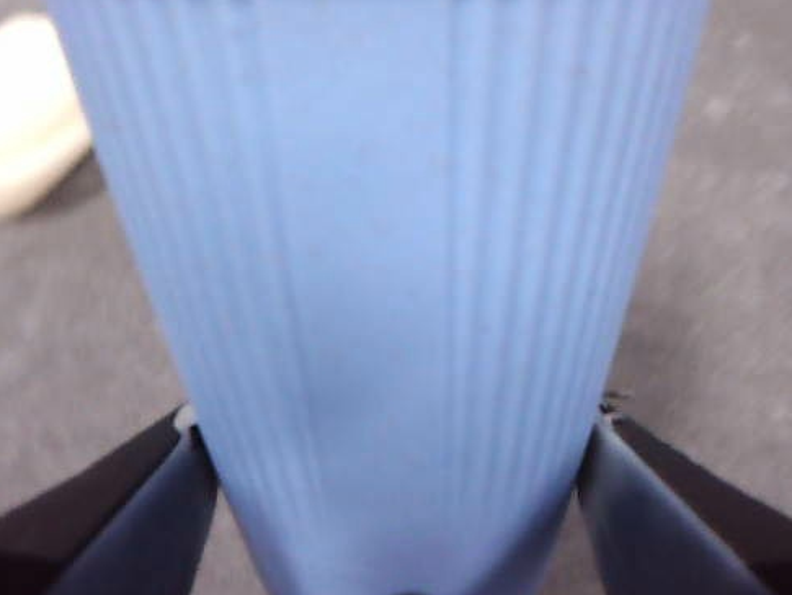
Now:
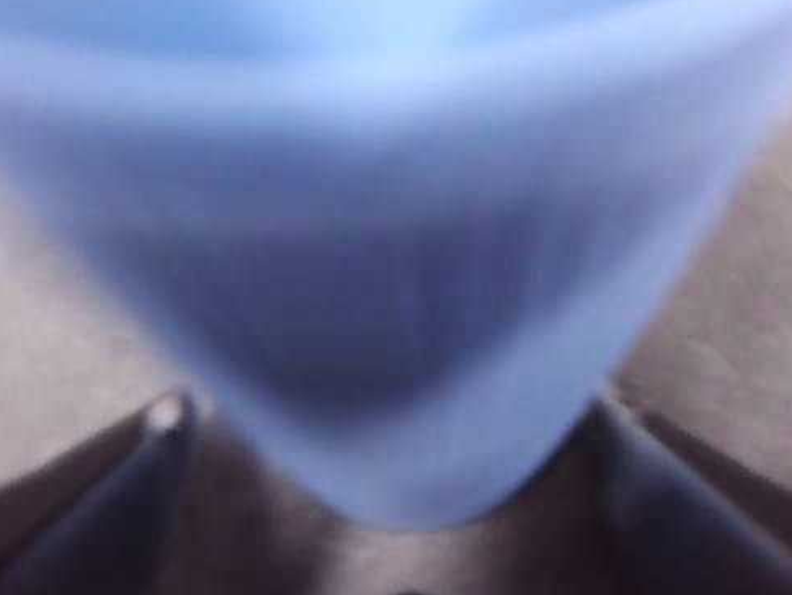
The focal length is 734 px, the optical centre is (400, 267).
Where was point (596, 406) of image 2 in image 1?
on the gripper
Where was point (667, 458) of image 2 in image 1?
on the gripper
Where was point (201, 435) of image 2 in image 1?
on the gripper
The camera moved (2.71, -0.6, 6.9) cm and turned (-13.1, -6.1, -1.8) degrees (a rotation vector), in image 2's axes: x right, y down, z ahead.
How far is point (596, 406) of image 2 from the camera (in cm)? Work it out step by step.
In image 1: it moves with the camera, so can't triangulate
Depth ≈ 12.7 cm
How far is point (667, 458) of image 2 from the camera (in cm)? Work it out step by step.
In image 1: it moves with the camera, so can't triangulate
Depth ≈ 9.9 cm
